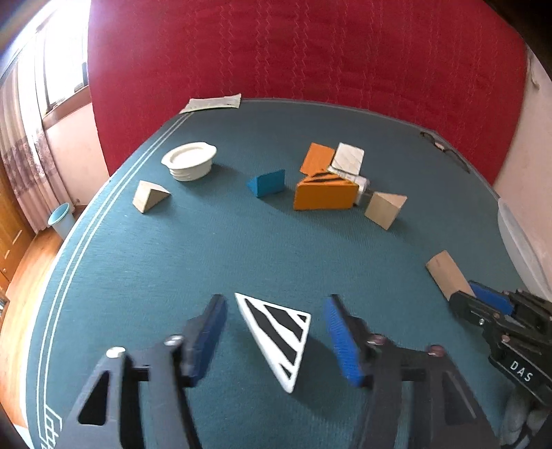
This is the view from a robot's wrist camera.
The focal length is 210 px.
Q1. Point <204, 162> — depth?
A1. 0.207 m.

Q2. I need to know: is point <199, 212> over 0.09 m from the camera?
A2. Yep.

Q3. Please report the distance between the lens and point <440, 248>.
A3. 0.174 m.

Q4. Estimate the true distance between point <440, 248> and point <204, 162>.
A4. 0.265 m.

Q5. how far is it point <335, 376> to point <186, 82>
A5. 0.697 m.

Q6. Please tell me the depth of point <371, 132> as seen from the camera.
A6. 0.363 m.

